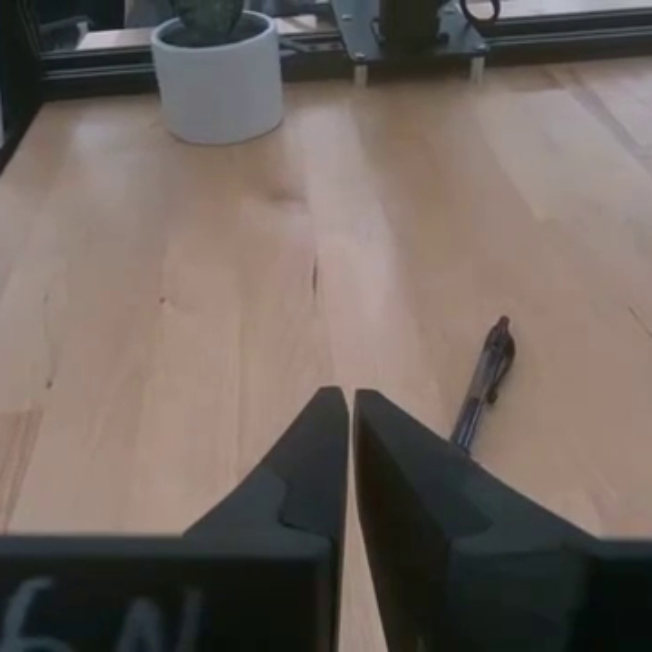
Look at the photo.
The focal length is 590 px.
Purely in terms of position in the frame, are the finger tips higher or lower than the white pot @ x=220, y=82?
lower
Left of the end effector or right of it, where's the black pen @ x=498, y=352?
right
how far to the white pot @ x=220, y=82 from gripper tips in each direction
left: 7.0 centimeters, then up: 7.3 centimeters, then forward: 38.4 centimeters
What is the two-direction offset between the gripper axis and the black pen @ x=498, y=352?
right: 8.9 centimeters, then down: 5.8 centimeters
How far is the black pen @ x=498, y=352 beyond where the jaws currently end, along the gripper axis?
approximately 16.9 centimeters
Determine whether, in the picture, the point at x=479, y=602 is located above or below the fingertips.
below
